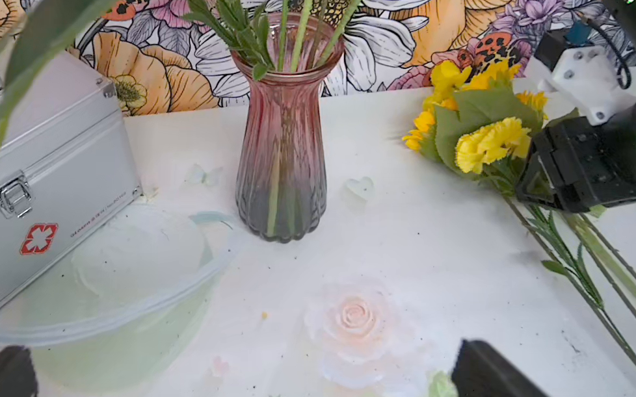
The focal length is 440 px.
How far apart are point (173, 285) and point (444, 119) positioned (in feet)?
1.168

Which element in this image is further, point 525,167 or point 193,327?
point 525,167

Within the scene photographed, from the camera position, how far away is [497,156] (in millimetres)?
495

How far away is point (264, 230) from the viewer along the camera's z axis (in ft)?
1.579

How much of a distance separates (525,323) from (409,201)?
6.21 inches

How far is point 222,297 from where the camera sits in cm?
45.1

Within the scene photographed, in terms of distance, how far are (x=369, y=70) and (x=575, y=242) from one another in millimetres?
321

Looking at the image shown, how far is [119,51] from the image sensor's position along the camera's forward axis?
0.527 m

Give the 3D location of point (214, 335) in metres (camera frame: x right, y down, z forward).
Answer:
(-0.102, 0.119, 0.427)

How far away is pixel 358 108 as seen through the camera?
2.155 ft

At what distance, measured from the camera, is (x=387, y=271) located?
0.491 meters

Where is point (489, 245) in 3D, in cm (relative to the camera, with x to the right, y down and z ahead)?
(17.9, 4.2, 52.4)

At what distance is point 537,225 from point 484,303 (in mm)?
115

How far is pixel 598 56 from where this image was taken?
0.395 meters

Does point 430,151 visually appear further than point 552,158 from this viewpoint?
Yes

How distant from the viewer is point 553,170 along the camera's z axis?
1.313 feet

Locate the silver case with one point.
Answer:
[3,180]
